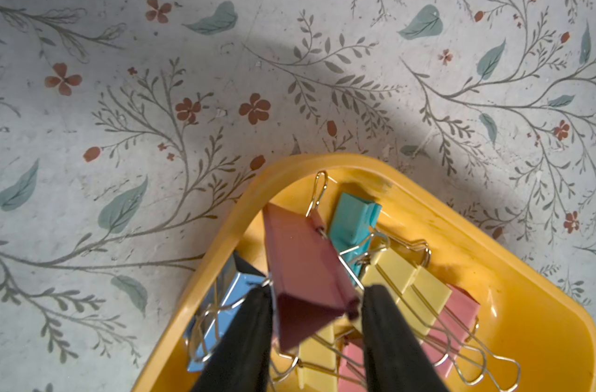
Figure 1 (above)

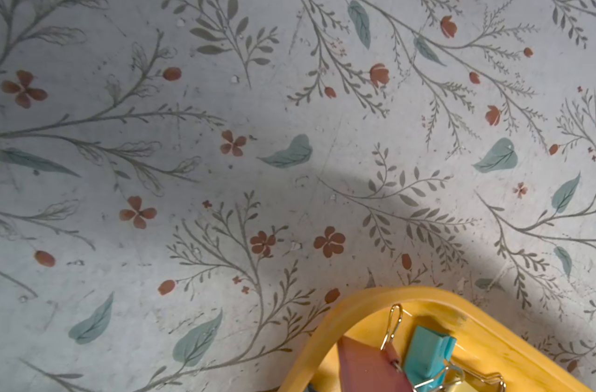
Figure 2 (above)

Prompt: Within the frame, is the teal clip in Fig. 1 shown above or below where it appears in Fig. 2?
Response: Above

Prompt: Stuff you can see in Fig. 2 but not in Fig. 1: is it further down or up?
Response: Up

